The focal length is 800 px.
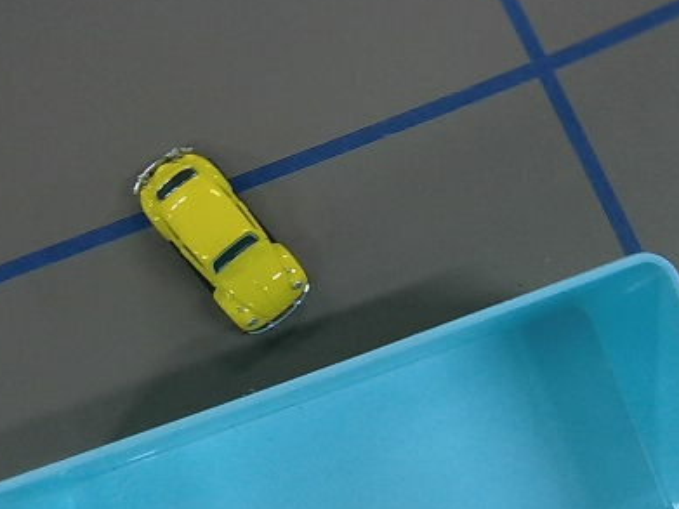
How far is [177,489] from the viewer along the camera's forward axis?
43.2cm

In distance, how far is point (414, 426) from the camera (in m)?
0.438

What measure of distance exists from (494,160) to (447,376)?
128 millimetres

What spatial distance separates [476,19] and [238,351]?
0.795ft

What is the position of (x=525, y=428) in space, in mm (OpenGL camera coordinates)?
(101, -95, -438)

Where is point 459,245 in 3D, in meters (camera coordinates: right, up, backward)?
(0.068, 0.005, -0.458)

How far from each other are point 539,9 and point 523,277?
0.537 feet

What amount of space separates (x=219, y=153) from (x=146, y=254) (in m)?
0.072

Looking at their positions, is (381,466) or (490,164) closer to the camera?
(381,466)

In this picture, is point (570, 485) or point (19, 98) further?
point (19, 98)

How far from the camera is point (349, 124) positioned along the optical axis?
470mm

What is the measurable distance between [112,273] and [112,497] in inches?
4.82

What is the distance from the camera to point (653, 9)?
1.586 feet

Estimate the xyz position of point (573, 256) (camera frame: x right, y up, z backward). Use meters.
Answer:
(0.134, -0.001, -0.457)

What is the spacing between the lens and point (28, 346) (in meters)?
0.448

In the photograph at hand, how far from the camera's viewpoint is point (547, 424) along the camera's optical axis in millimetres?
438

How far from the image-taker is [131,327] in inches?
17.70

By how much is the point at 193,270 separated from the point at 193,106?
0.099 m

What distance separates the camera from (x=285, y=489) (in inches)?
17.03

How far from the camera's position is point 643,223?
18.13 inches
